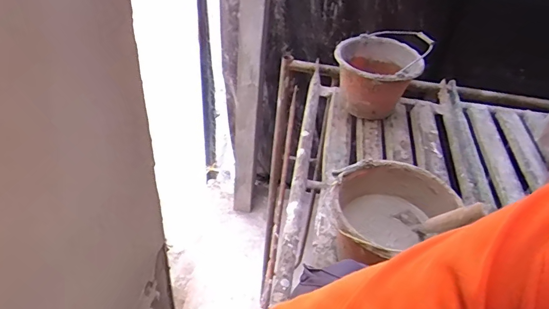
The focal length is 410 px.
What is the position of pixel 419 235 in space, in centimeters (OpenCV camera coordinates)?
(31.2, 17.4, 89.0)

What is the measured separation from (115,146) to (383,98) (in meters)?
0.91

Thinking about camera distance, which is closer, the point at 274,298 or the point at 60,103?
the point at 60,103

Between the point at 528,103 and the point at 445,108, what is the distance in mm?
326

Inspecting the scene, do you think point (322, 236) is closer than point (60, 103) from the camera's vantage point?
No

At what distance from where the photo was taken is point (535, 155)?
4.367 feet

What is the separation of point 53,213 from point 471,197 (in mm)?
1069

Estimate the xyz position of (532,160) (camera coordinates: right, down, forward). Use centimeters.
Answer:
(81.2, 1.9, 129.9)

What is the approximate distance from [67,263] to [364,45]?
1.11 meters

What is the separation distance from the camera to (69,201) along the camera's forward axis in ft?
1.76

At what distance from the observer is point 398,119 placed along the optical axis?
4.522 feet

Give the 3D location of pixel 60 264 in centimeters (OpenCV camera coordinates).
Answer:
(-28.0, 14.5, 54.1)

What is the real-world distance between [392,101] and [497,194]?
41.6 cm

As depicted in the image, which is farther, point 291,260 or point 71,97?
point 291,260

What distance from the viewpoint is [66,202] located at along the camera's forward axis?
530mm

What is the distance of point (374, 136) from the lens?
4.262 feet

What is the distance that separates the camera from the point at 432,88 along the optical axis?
1566 mm

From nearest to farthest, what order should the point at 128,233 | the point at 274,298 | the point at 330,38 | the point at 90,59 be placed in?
the point at 90,59
the point at 128,233
the point at 274,298
the point at 330,38

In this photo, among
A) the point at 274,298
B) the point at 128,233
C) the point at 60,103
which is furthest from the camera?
the point at 274,298

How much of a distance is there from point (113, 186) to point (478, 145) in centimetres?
113.7

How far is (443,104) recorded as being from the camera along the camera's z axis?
4.939 feet

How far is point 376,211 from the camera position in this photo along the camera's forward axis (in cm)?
94.0

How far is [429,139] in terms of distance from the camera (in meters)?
1.32
